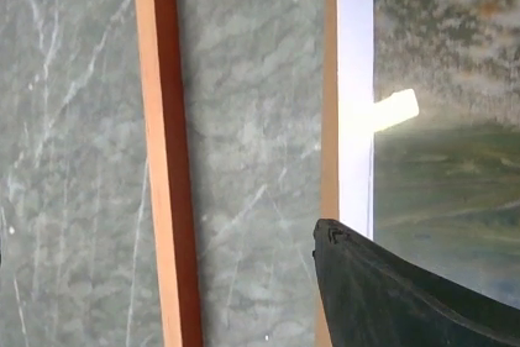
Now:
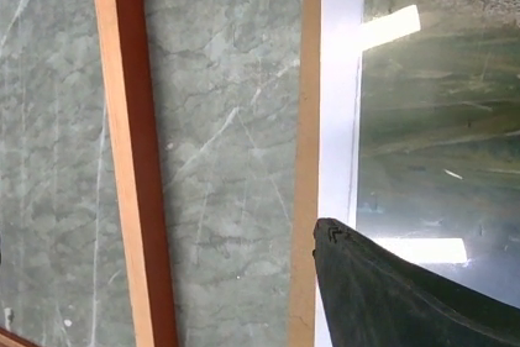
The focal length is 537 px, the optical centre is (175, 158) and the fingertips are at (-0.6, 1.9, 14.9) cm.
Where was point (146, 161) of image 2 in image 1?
[183, 226]
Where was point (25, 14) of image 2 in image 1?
[73, 101]
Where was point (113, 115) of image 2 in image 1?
[153, 187]
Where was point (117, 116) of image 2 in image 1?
[158, 187]
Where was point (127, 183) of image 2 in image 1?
[165, 247]
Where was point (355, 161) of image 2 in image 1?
[370, 229]
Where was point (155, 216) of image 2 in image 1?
[189, 279]
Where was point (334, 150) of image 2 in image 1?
[352, 219]
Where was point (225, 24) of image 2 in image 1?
[255, 114]
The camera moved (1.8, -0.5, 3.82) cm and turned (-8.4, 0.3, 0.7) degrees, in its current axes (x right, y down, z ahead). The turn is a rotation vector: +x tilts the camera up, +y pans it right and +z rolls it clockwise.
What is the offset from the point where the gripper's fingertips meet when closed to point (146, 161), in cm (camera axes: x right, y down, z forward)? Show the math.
In image 1: (183, 226)
Lens distortion: small
With the camera's turn undone = (183, 226) rotated by (8.4, -0.3, -0.7) degrees = (180, 147)
Shift in x = 180 - 146 = 34 px
Pixels from centre = 180 - 175 = 5 px
Depth = (focal length * move right - pixels from centre * move ahead) / shift = (537 * 1.8 - 5 * 3.82) / 34 = (966.6 - 19.1) / 34 = 947.5 / 34 = 27.9 cm
Right of the camera = (x - centre x) * depth / focal length = (146 - 175) * 27.9 / 537 = -1.5 cm
Down from the camera = (y - centre y) * depth / focal length = (161 - 158) * 27.9 / 537 = 0.2 cm
From the fingertips = (right, down, depth) - fingertips = (-1.5, 0.2, 27.9) - (-0.6, 1.9, 14.9) = (-0.9, -1.7, 13.0) cm
Would closing now pinch that exact spot? no
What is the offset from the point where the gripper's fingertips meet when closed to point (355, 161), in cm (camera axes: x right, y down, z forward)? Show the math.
In image 1: (370, 229)
Lens distortion: small, but the parallax is too slight for a reliable depth
Depth ~ 20.7 cm
Right of the camera = (x - centre x) * depth / focal length = (355 - 175) * 20.7 / 537 = 6.9 cm
Down from the camera = (y - centre y) * depth / focal length = (161 - 158) * 20.7 / 537 = 0.1 cm
From the fingertips = (right, down, depth) - fingertips = (6.9, 0.1, 20.7) - (-0.6, 1.9, 14.9) = (7.5, -1.8, 5.8) cm
Would closing now pinch that exact spot? no
